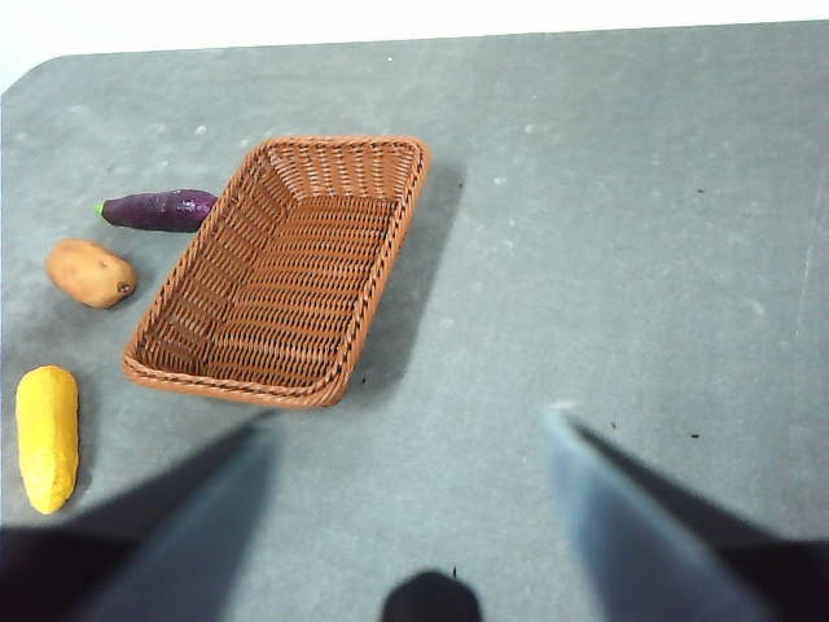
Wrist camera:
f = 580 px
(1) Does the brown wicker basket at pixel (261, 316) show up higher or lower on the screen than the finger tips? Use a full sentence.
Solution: In the picture, the brown wicker basket at pixel (261, 316) appears higher than the finger tips.
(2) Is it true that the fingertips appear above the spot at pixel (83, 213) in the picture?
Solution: No.
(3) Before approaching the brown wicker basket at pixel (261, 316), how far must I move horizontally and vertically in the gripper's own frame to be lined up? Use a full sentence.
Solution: The sideways and vertical offset from the gripper's axis to the brown wicker basket at pixel (261, 316) is 14.4 cm to the left and 12.1 cm down.
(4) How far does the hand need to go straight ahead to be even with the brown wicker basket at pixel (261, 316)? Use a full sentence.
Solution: Counting only the direction the gripper points, the brown wicker basket at pixel (261, 316) is ahead of the jaw tips by 36.5 cm.
